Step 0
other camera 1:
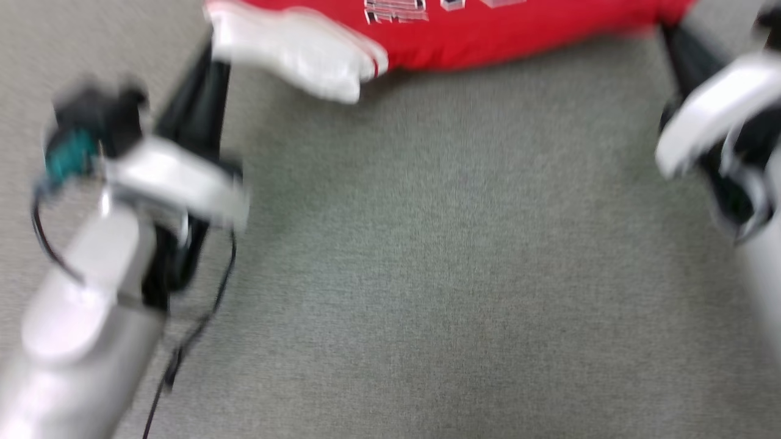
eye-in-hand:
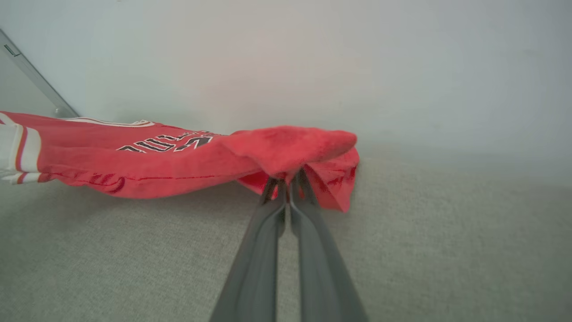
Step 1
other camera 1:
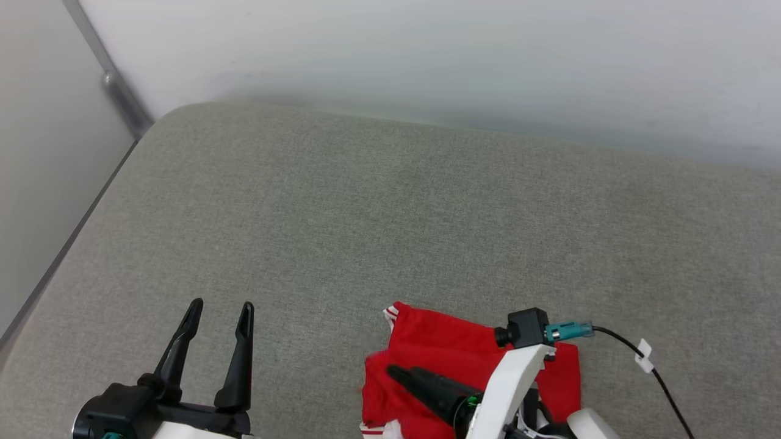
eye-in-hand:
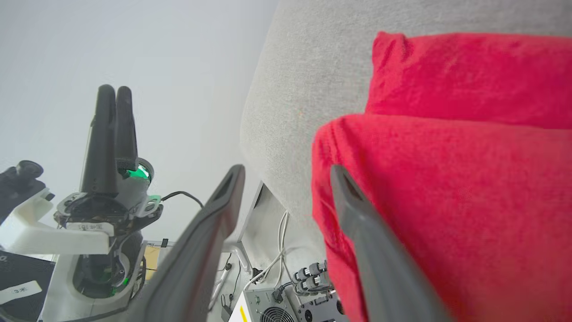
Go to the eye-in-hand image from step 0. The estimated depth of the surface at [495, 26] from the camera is 10 inches.
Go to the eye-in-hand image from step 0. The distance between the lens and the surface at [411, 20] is 11 inches.
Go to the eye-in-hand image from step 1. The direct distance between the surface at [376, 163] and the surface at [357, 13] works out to 6 inches.
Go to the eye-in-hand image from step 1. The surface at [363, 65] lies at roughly 7 inches from the camera.
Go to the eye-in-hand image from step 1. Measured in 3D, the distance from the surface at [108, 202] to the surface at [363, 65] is 10 inches.
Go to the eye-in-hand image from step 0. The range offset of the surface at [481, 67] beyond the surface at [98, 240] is 3 inches.
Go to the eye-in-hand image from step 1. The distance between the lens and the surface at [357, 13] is 8 inches.
